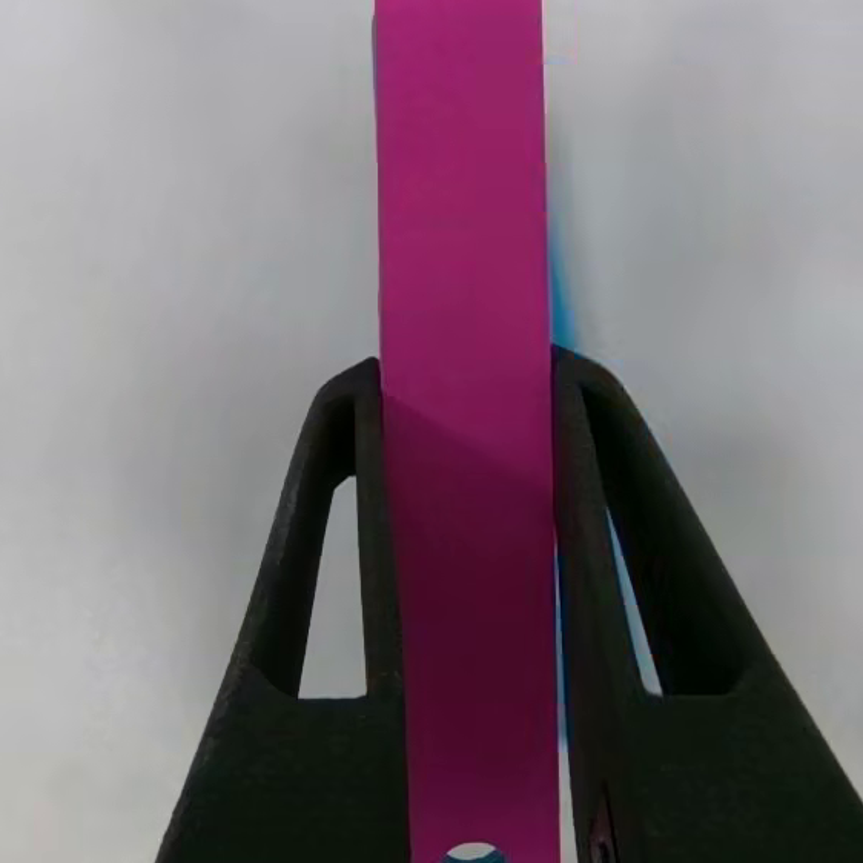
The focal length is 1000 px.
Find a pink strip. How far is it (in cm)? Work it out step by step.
Position in the image: (462, 177)
Edge pixels: (379, 371), (551, 367)
Span in the image = √((551 − 379)² + (371 − 367)²) = 172 px
True span ≈ 2.1 cm
Depth = focal length × true span ÷ span in the image = 1000 × 2.1 ÷ 172 = 12.2 cm
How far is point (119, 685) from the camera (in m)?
0.180
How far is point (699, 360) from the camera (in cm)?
18.8
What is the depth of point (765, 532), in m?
0.184
